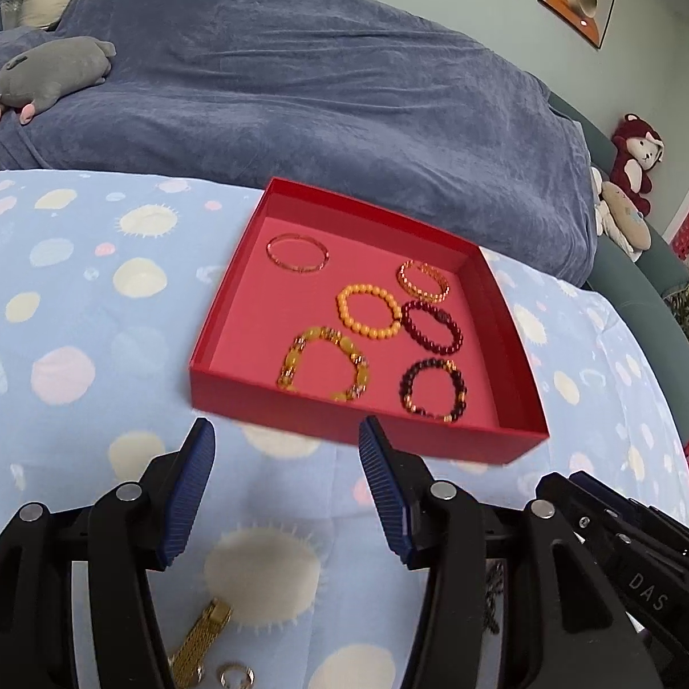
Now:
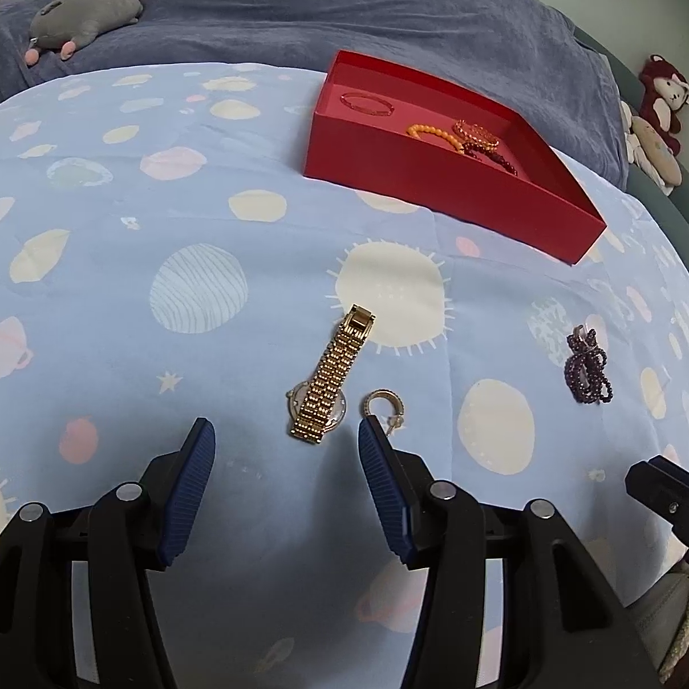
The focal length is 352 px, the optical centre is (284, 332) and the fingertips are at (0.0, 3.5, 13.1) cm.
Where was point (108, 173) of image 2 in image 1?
[4, 376]
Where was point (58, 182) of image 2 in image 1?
out of view
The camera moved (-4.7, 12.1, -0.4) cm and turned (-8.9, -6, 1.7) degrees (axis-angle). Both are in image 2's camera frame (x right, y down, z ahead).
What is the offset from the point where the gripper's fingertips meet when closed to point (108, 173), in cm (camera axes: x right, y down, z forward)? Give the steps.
Match in image 1: (4, 376)
Lens distortion: too large to triangulate
Estimated depth ~ 21.2 cm
Right of the camera ~ -12.7 cm
Down from the camera ~ -11.5 cm
Offset = (right, down, depth) - fingertips = (-12.7, -11.5, 21.2) - (0.0, 3.5, 13.1) = (-12.7, -15.0, 8.1) cm
Would closing now pinch that exact spot? no
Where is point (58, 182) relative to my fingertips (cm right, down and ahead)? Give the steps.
Match in image 1: out of view, so can't triangulate
Estimated depth ~ 20.4 cm
Right of the camera ~ -16.8 cm
Down from the camera ~ -11.1 cm
Offset = (right, down, depth) - fingertips = (-16.8, -11.1, 20.4) - (0.0, 3.5, 13.1) = (-16.8, -14.6, 7.3) cm
Would closing now pinch that exact spot? no
